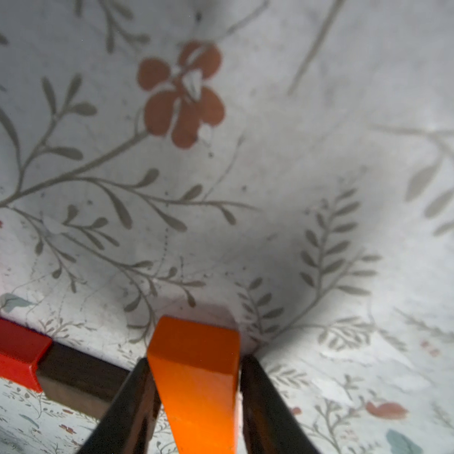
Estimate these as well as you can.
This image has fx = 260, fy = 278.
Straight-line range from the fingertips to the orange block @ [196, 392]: 9 millimetres.
